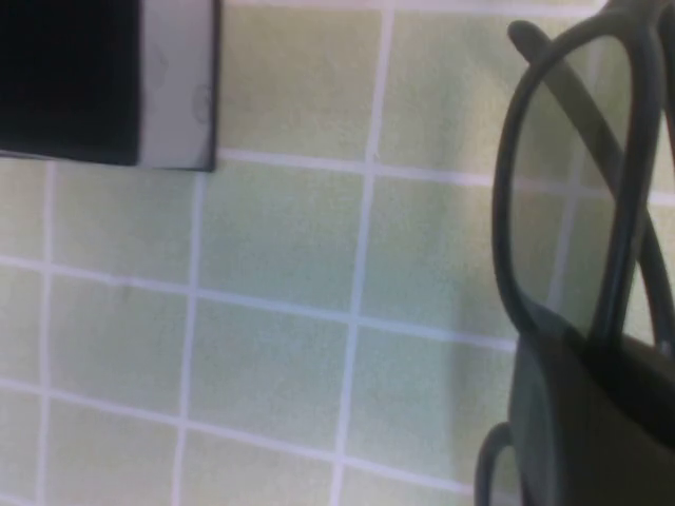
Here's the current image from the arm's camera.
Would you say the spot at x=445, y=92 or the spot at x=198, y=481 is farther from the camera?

the spot at x=198, y=481

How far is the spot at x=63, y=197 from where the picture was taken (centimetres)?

18.9 centimeters

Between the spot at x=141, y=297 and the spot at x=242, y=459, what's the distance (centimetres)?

5.5 centimeters

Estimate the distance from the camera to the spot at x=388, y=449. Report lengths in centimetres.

17.0 centimeters

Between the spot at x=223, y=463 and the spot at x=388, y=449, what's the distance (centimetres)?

4.9 centimeters

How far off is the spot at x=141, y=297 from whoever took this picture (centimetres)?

18.6 centimeters

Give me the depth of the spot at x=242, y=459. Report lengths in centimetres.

18.3 centimeters

